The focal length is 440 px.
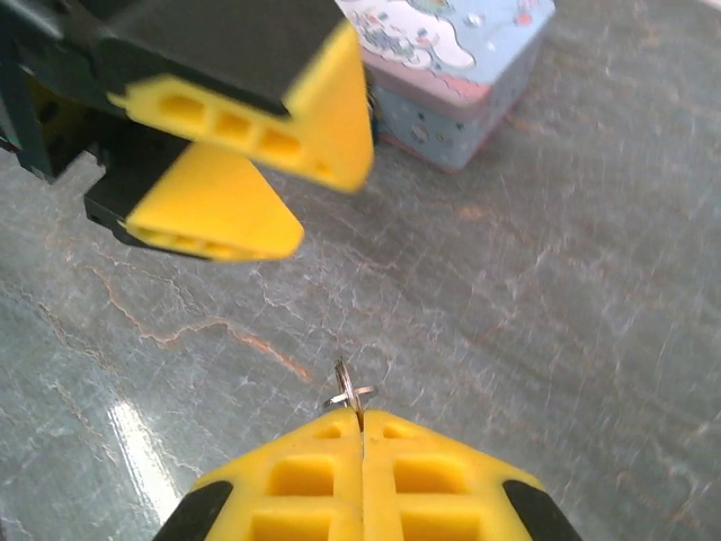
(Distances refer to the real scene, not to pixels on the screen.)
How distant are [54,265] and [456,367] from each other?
30.9 cm

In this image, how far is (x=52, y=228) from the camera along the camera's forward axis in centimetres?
35.1

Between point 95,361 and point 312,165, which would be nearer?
point 312,165

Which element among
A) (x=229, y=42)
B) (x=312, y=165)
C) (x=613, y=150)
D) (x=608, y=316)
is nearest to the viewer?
(x=229, y=42)

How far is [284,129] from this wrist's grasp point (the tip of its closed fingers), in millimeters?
70

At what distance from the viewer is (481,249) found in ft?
1.042

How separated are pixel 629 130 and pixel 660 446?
0.803 feet

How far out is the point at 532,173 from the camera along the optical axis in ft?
1.131

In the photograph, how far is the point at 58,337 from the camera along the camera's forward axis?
308 millimetres

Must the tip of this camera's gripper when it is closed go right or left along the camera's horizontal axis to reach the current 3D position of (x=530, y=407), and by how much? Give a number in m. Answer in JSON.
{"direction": "right", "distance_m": 0.100}

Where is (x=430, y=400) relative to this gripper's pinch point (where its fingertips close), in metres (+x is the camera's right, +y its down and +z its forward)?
(0.040, 0.048, 0.180)

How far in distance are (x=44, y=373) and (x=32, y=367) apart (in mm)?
11

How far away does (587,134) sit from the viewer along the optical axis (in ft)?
1.177

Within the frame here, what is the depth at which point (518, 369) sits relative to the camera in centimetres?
27.8

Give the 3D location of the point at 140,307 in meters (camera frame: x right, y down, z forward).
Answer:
(-0.161, 0.029, 0.314)

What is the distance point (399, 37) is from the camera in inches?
12.35

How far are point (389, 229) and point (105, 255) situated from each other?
8.59 inches

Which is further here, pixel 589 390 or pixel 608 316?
pixel 608 316

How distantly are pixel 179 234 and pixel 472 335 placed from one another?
197mm

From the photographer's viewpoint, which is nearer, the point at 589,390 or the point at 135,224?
the point at 135,224

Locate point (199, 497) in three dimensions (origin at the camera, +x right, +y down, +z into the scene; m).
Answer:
(-0.023, 0.032, 0.061)

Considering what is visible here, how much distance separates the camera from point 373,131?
35.5 cm

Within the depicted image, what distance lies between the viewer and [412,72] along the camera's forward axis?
29.7 cm

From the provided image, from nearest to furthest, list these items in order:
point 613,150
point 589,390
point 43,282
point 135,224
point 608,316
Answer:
point 135,224 → point 589,390 → point 608,316 → point 43,282 → point 613,150

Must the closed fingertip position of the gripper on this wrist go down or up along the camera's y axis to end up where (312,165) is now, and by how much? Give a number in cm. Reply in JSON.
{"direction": "up", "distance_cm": 6.1}

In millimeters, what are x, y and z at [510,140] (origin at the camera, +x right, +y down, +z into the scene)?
(120, -104, 361)

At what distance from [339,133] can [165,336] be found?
247 mm
